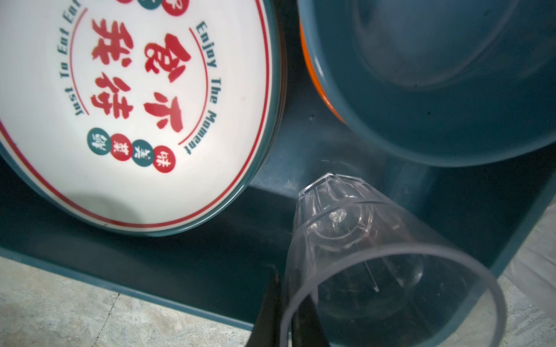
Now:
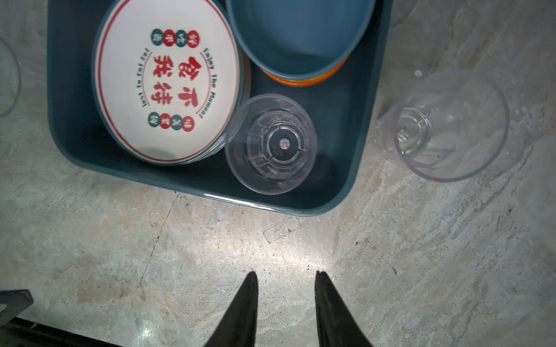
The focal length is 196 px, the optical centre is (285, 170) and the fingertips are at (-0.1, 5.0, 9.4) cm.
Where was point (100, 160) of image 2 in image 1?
out of view
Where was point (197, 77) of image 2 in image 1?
[182, 78]
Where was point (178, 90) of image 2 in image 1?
[145, 97]
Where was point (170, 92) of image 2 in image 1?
[129, 98]
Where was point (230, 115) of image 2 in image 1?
[252, 158]
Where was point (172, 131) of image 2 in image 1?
[134, 168]
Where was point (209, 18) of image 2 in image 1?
out of view
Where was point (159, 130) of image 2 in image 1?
[109, 162]
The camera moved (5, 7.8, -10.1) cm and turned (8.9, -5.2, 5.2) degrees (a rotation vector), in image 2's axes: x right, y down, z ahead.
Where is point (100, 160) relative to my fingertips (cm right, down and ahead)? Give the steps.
Match in image 1: out of view, so can't triangulate
Depth by eye ≈ 23.3 cm
Right of the camera ≈ -22.3 cm
Down from the camera ≈ -1.1 cm
Offset = (right, down, depth) - fingertips = (-22.3, -1.1, 23.3) - (-0.1, 5.0, 9.4) = (-22.2, -6.1, 13.9) cm
Would the fingertips close on that exact spot? no
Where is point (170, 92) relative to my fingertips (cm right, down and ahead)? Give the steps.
Match in image 1: (129, 98)
Lens distortion: small
Corrected for the turn = (129, 98) rotated by (-8.9, 5.2, -5.2) degrees = (157, 146)
Shift in y = 146 - 92 = 54 px
Pixels from centre = 146 - 170 = -24 px
Depth = (focal length × move down - pixels from centre × move ahead) / shift = (196 × 7.8 - (-24) × (-10.1)) / 54 = (1528.8 - 242.4) / 54 = 1286.4 / 54 = 23.8 cm
Right of the camera ≈ -14.0 cm
Down from the camera ≈ -9.0 cm
Offset = (right, down, depth) - fingertips = (-14.0, -9.0, 23.8) - (-0.1, 5.0, 9.4) = (-13.9, -14.0, 14.4) cm
Would the fingertips close on that exact spot? no
